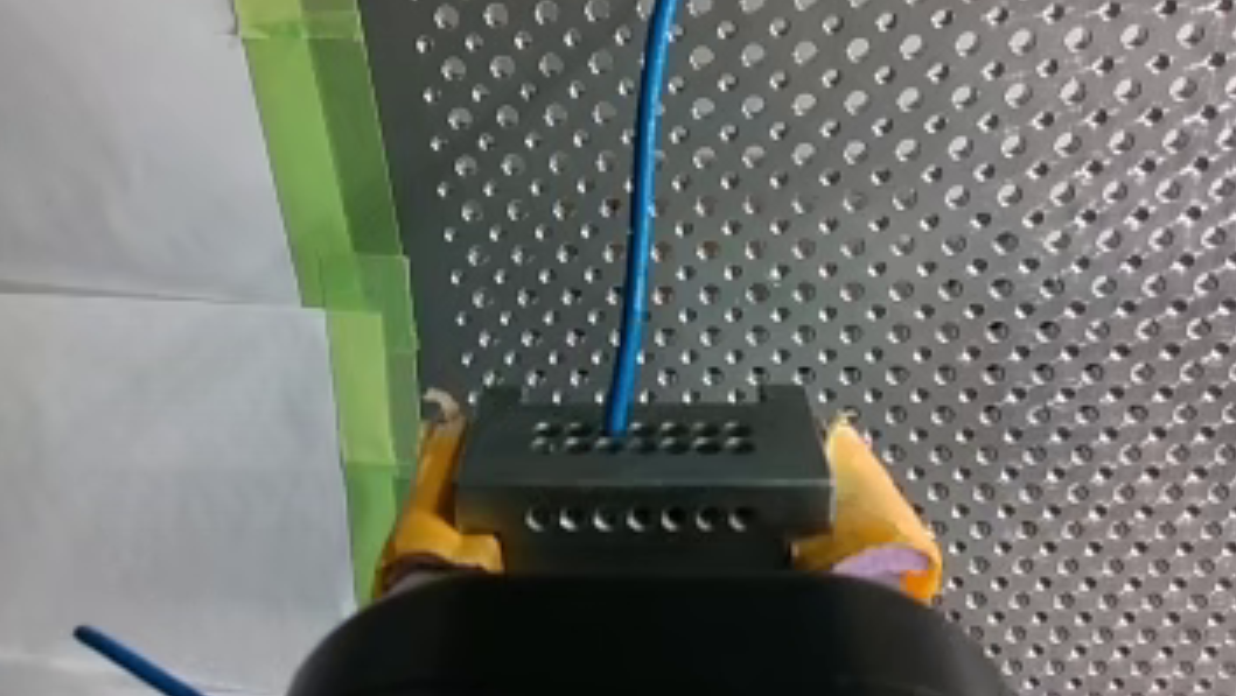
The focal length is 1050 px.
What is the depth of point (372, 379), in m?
0.489
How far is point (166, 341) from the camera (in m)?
0.495
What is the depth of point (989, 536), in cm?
49.1
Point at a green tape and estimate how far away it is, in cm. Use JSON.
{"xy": [302, 19], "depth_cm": 42.3}
